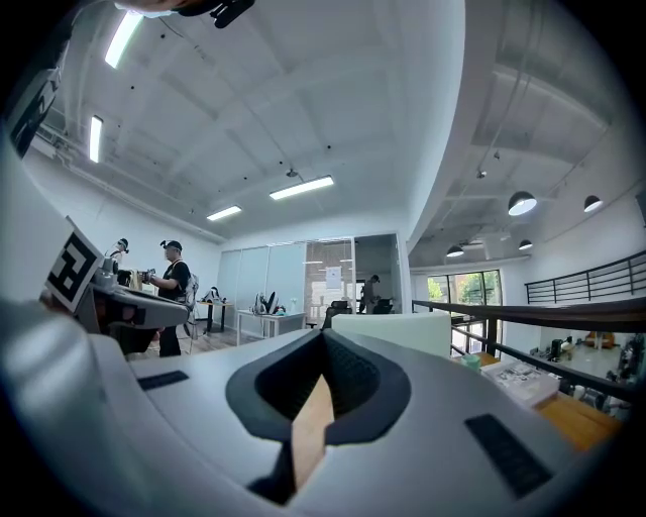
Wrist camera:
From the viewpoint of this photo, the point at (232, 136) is 214 centimetres away.
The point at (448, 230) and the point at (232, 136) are 668 centimetres apart.
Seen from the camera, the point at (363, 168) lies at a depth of 286 centimetres.
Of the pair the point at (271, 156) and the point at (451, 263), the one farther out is the point at (451, 263).
